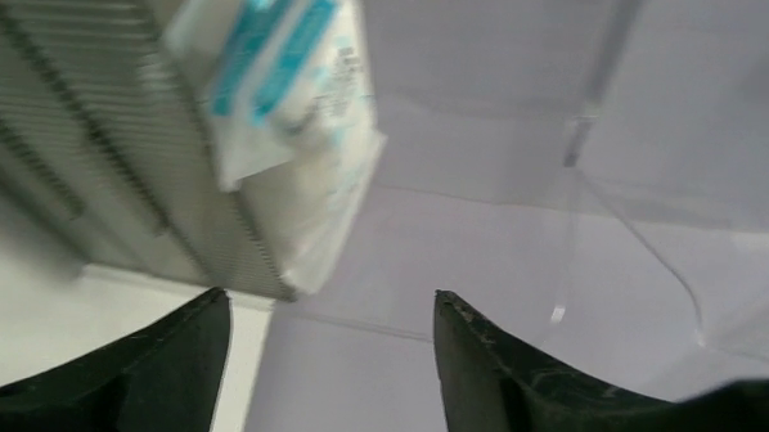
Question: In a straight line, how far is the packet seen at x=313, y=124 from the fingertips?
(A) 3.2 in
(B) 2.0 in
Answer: (A)

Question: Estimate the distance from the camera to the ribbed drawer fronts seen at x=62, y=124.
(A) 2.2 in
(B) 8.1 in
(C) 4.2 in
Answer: (B)

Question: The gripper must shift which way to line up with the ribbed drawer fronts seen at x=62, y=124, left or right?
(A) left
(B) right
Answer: (A)

